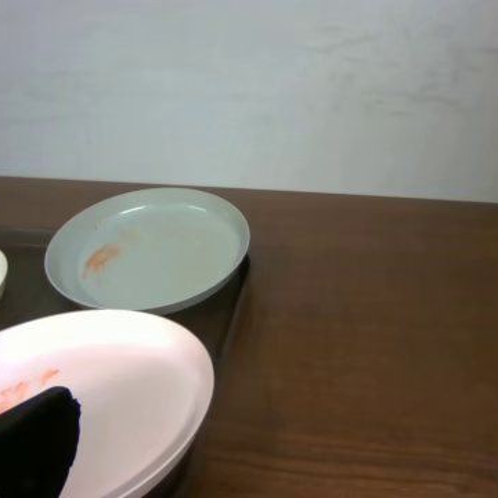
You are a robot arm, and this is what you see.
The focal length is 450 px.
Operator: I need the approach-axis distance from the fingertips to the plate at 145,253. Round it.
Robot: It's 13 inches.
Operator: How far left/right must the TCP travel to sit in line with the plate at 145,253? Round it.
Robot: 6 inches left, more or less.
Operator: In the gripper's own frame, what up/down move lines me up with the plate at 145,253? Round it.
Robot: Move the gripper 5 inches down.
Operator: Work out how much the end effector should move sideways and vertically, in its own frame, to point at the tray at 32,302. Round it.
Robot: Shift 9 inches left and 5 inches down.
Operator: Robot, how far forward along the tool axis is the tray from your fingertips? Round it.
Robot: Roughly 10 inches.
